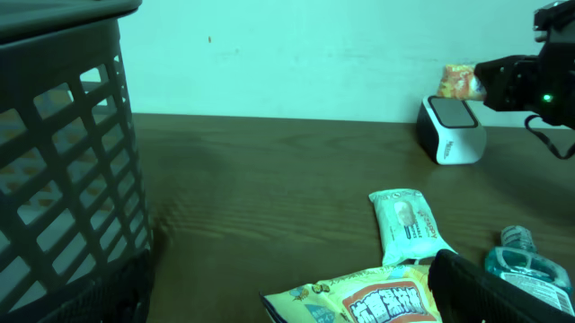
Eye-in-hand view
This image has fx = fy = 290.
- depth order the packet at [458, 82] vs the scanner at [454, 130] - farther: scanner
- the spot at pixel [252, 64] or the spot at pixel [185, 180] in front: spot at pixel [185, 180]
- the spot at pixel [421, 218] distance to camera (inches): 14.2
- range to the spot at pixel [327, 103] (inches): 24.7
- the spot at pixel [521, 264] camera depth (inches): 12.5
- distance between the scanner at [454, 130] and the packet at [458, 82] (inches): 3.7
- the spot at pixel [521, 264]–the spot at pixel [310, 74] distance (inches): 17.9
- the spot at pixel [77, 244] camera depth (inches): 7.8
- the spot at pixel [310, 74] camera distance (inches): 23.4
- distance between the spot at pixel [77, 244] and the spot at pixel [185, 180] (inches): 10.7
